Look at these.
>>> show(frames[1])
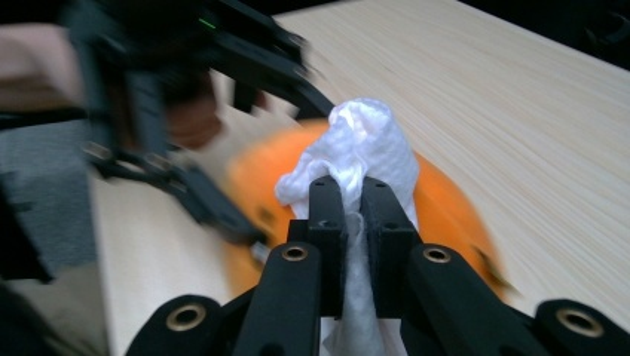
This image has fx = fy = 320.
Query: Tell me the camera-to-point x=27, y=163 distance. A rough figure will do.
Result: About 123 centimeters.
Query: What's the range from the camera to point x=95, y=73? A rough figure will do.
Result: About 14 centimeters.
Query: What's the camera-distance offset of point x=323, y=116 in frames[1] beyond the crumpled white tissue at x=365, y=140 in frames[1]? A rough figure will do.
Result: About 5 centimeters.
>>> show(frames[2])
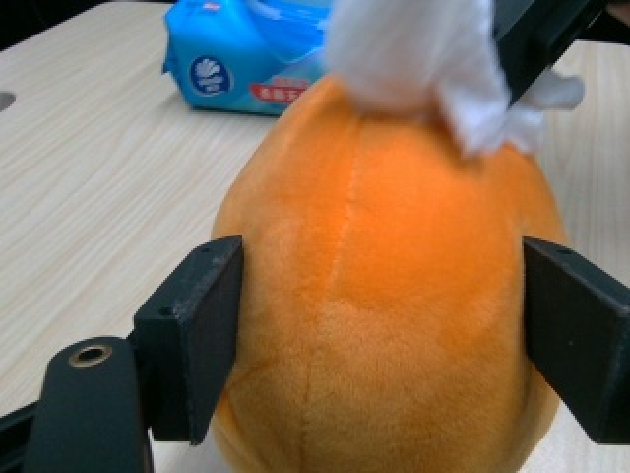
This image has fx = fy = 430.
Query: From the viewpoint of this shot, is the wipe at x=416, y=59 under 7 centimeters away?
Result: No.
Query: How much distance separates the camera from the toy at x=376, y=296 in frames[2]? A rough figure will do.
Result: About 7 centimeters.
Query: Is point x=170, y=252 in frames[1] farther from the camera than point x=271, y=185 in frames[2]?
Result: Yes.
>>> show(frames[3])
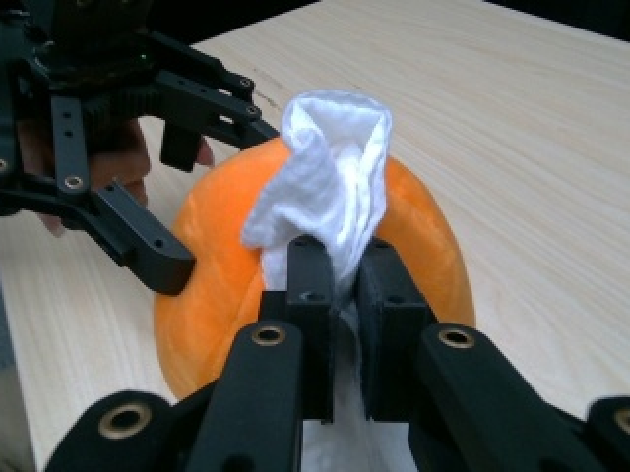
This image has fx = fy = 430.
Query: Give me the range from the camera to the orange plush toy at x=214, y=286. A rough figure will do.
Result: About 11 centimeters.
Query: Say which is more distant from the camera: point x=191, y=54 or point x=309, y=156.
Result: Point x=191, y=54.
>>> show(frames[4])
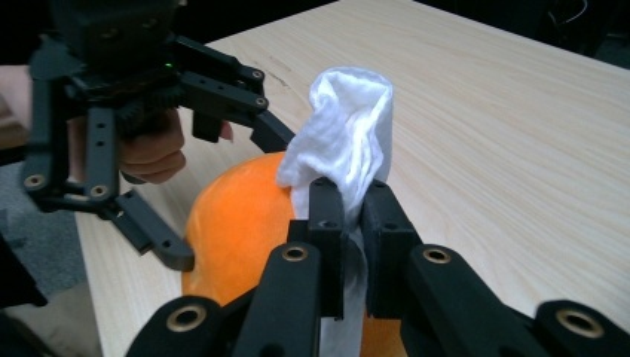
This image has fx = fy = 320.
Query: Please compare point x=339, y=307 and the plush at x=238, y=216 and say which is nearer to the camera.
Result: Point x=339, y=307.
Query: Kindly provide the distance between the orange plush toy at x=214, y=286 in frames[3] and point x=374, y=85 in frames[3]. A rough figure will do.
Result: About 36 centimeters.
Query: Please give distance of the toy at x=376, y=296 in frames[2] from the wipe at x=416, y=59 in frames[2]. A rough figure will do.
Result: About 5 centimeters.
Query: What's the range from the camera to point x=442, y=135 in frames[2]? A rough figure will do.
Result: About 10 centimeters.
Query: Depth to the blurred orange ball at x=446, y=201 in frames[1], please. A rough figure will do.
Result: About 12 centimeters.
